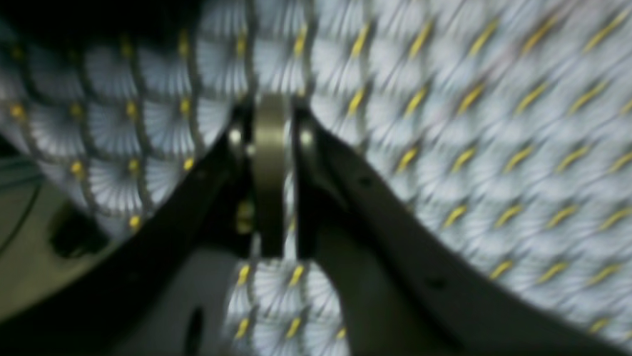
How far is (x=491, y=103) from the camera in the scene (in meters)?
0.19

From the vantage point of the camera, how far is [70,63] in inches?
6.73

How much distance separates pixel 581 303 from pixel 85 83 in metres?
0.27

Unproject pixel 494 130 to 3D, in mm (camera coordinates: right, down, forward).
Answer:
(84, -23, 191)

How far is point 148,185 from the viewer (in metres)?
0.18

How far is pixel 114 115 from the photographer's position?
0.580 ft

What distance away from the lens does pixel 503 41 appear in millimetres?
180

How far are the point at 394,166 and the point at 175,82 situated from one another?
111 millimetres

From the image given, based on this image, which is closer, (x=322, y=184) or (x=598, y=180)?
(x=322, y=184)

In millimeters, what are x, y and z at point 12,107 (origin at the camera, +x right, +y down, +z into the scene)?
(-144, -33, 172)

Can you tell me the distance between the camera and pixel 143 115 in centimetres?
17.8

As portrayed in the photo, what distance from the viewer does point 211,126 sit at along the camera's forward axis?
182mm

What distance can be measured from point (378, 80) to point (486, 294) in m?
0.14

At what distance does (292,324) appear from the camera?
206 millimetres

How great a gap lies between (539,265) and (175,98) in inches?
7.79

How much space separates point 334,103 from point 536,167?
0.336ft

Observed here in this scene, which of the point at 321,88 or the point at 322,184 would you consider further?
the point at 321,88

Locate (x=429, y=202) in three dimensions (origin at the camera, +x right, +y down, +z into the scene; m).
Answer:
(0.055, 0.011, 0.197)

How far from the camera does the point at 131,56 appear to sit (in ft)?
0.57

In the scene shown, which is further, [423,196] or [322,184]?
[423,196]

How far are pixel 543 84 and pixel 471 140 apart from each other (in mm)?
40
